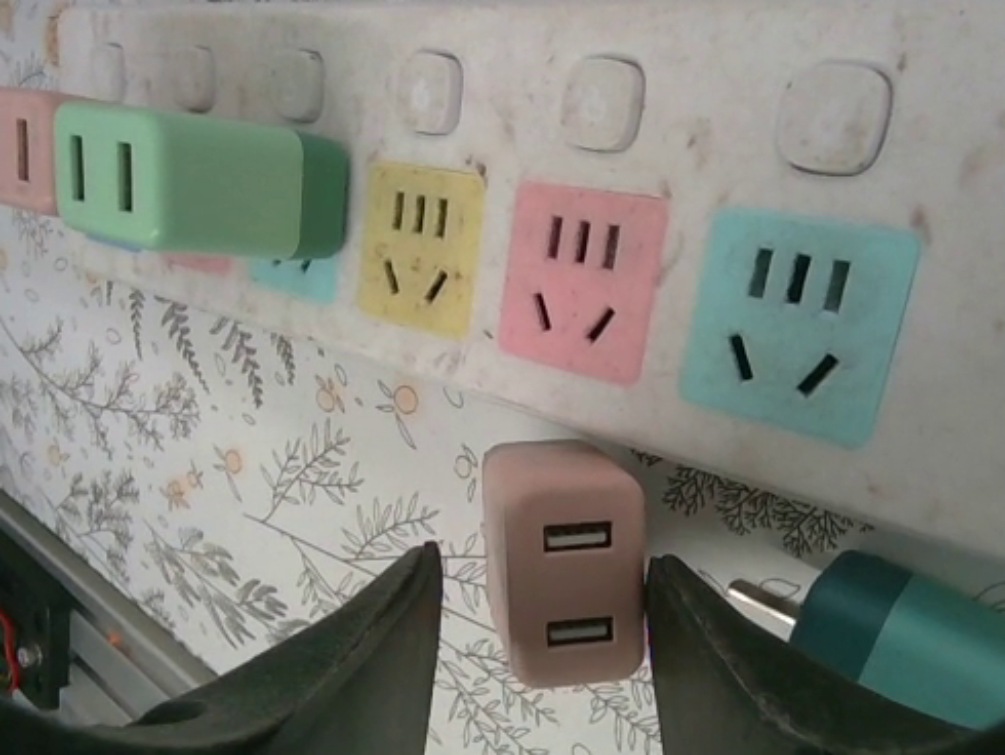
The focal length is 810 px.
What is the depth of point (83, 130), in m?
0.157
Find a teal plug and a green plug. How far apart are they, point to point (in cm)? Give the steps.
Teal plug: pixel (938, 634), depth ≈ 13.0 cm
Green plug: pixel (202, 177), depth ≈ 15.2 cm
Gap in the image plane ≈ 15.3 cm
Depth gap = 15.2 - 13.0 = 2.2 cm
Straight-line distance = √(gap in the image plane² + depth gap²) = √(15.3² + 2.2²) = 15.5 cm
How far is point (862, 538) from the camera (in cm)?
16.0
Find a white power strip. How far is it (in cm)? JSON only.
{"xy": [712, 286], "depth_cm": 13.7}
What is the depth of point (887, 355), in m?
0.123
